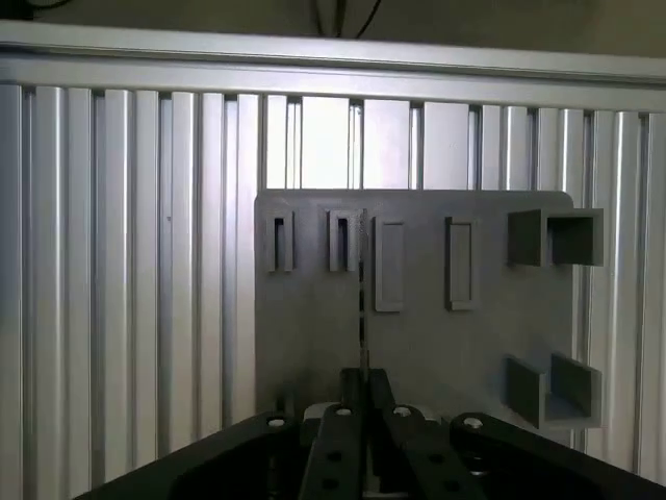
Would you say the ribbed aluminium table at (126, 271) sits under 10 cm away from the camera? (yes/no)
no
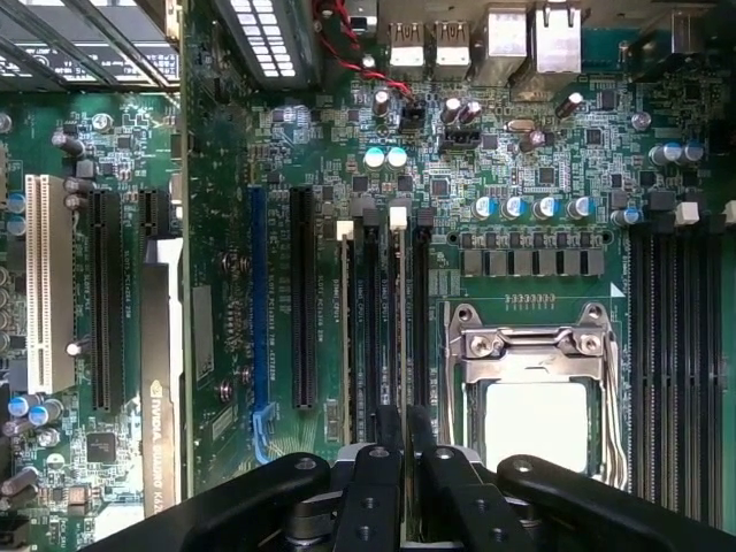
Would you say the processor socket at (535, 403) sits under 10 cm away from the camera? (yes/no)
no
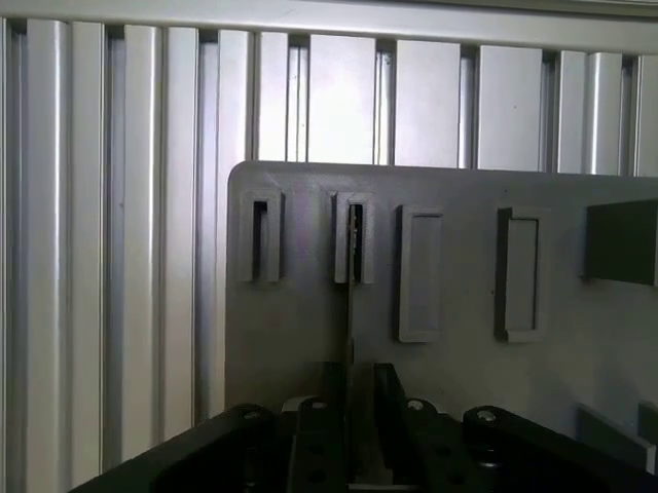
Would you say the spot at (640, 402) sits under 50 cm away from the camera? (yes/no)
yes
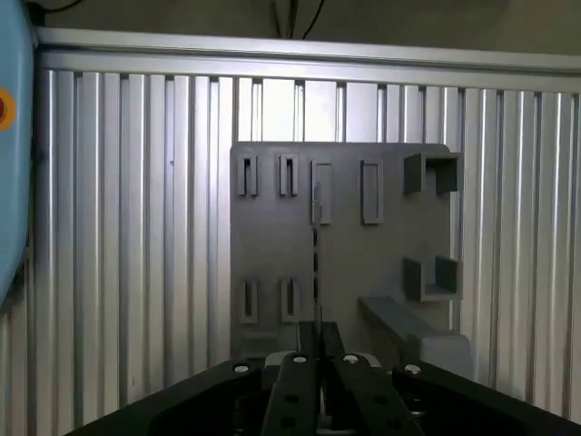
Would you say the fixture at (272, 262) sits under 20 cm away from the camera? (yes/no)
no
